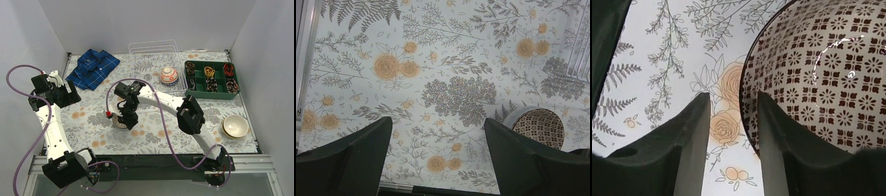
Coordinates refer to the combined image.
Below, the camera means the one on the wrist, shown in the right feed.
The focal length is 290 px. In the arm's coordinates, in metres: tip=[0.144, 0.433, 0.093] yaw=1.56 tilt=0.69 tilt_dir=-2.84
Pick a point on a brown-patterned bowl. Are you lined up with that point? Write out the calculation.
Brown-patterned bowl: at (868, 81)
Going straight down, the gripper lands at: (758, 66)
Offset right in the picture ≈ 0.071 m
Offset up in the picture ≈ 0.004 m
Picture right, in the arm's axes = (cos(yaw), sin(yaw)) = (cos(1.56), sin(1.56)) = (0.011, 1.000)
Picture up, in the arm's axes = (-sin(yaw), cos(yaw)) = (-1.000, 0.011)
Move = offset right · picture right + offset up · picture up = 0.071 · (0.011, 1.000) + 0.004 · (-1.000, 0.011) = (-0.003, 0.071) m
New position = tip + move = (0.144, 0.433) + (-0.003, 0.071) = (0.141, 0.504) m
Distance to move = √((-0.003)² + 0.071²) = 0.071 m
Lined up (within 0.02 m)? 0.071 ≥ 0.02, so no
